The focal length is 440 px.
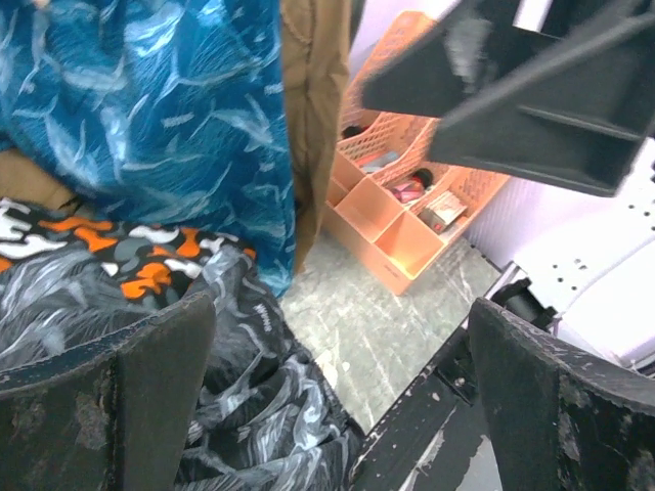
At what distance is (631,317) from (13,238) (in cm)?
92.7

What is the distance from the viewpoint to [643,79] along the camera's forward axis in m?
0.152

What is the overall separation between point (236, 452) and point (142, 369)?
0.248 m

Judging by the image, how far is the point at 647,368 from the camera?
74.6 cm

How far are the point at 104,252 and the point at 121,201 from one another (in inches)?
2.29

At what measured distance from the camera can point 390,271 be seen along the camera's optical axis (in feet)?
2.189

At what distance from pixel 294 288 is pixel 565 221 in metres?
0.530

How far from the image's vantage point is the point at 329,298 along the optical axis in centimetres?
61.5

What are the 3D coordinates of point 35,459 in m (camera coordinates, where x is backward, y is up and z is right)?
(-0.069, -0.033, -0.044)

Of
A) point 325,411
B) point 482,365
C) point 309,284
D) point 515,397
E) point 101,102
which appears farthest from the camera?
point 309,284

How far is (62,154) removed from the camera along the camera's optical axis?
44.6cm

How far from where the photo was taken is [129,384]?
96mm

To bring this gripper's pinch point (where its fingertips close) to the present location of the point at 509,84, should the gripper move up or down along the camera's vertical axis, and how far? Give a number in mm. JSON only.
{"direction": "up", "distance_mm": 73}

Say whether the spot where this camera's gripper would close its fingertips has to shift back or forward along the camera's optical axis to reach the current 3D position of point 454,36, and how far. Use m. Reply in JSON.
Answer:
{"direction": "forward", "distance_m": 0.050}

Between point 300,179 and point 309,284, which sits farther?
point 309,284

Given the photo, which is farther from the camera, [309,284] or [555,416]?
[309,284]

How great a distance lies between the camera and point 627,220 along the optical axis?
496 mm

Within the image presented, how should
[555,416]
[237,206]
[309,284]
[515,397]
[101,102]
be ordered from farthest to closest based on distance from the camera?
[309,284] > [237,206] > [101,102] > [515,397] > [555,416]

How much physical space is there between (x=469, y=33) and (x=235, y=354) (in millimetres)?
247

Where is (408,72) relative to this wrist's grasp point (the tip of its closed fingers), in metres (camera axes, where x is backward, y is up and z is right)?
(-0.052, 0.098, 0.033)

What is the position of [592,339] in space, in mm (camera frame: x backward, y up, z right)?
(-810, -180, 510)

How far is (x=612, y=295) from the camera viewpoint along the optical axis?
0.781m

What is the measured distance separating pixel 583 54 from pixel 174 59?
0.989 feet

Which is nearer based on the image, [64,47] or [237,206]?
[64,47]

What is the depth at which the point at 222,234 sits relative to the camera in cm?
53.8

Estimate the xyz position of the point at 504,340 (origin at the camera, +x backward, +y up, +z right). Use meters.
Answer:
(-0.107, -0.024, 0.044)

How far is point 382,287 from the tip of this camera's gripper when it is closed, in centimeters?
53.1
